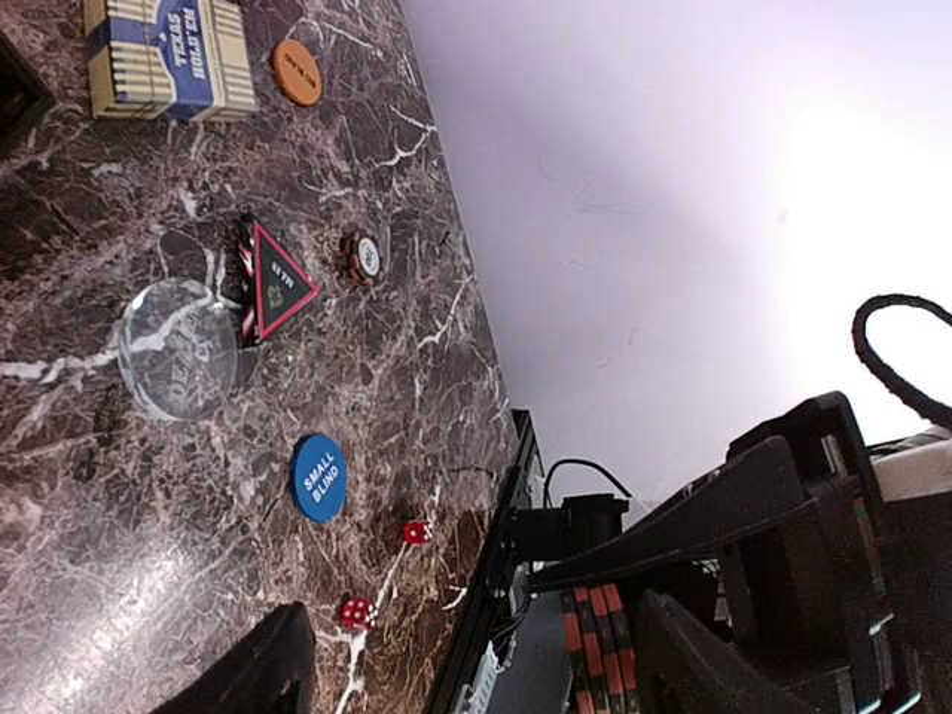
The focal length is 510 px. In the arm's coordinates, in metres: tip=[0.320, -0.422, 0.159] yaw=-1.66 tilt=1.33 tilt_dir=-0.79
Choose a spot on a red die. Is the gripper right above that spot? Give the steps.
Red die: pixel (359, 613)
Spot straight below the gripper: (100, 572)
Offset right in the picture ≈ 0.161 m
Offset up in the picture ≈ -0.014 m
Picture right, in the arm's axes = (cos(yaw), sin(yaw)) = (cos(-1.66), sin(-1.66)) = (-0.089, -0.996)
Picture up, in the arm's axes = (-sin(yaw), cos(yaw)) = (0.996, -0.089)
Move = offset right × picture right + offset up × picture up = 0.161 × (-0.089, -0.996) + (-0.014) × (0.996, -0.089) = (-0.028, -0.159) m
Target = tip + move = (0.320, -0.422) + (-0.028, -0.159) = (0.292, -0.581) m
Distance to move = √((-0.028)² + (-0.159)²) = 0.161 m
Lined up (within 0.02 m)? 0.161 ≥ 0.02, so no
